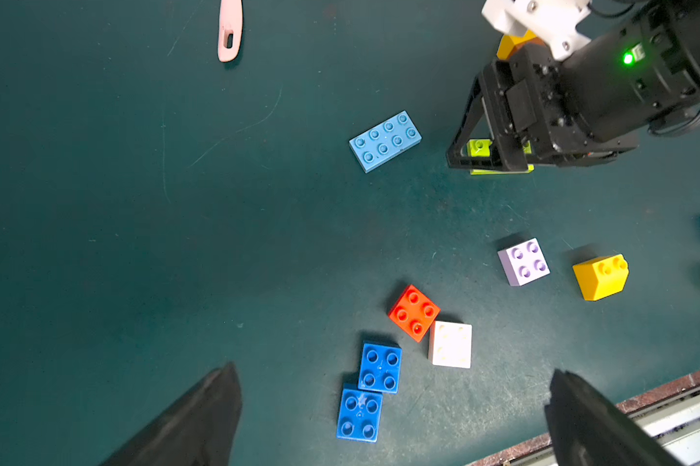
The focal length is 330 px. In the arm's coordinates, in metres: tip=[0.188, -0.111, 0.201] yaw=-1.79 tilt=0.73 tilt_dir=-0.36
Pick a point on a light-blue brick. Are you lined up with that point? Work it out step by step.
Light-blue brick: pixel (391, 137)
Where the gripper would land, going straight down: (366, 331)
Offset right in the image ≈ 0.020 m
Offset up in the image ≈ 0.164 m
Image right, in the arm's axes = (cos(yaw), sin(yaw)) = (cos(-1.79), sin(-1.79)) = (-0.217, -0.976)
Image up, in the arm's axes = (-sin(yaw), cos(yaw)) = (0.976, -0.217)
Move = offset right * image right + offset up * image up = 0.020 * (-0.217, -0.976) + 0.164 * (0.976, -0.217) = (0.156, -0.055) m
Target = tip + move = (0.188, -0.111) + (0.156, -0.055) = (0.344, -0.166) m
Distance to move = sqrt(0.156^2 + (-0.055)^2) = 0.165 m
Lined up (within 0.02 m)? 0.165 >= 0.02, so no
